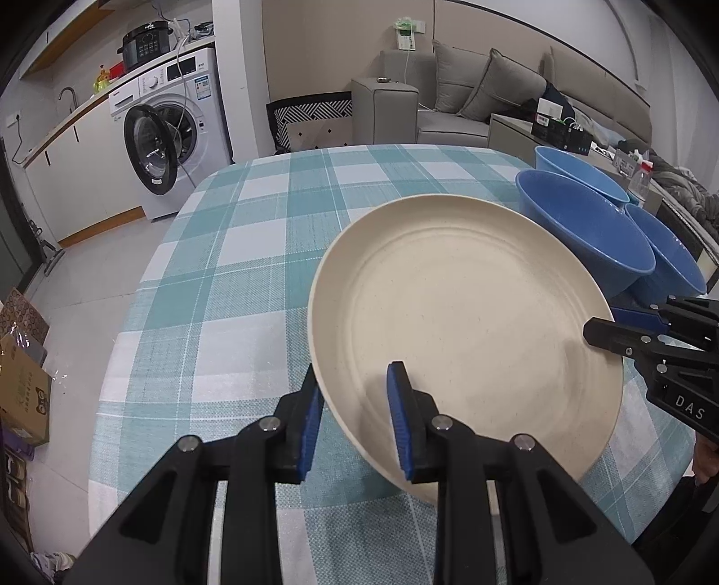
What depth does the camera see the spot at [311, 368] at? Give it in centimeters. Roughly is fine. Just the number.
11

Need the farther of the spot at [510, 409] and the spot at [444, 81] from the camera.
spot at [444, 81]

Compute the norm of the vector from the spot at [444, 81] to the spot at [311, 368]. Give it in centimeters. Roughly is fine. Just the number.
167

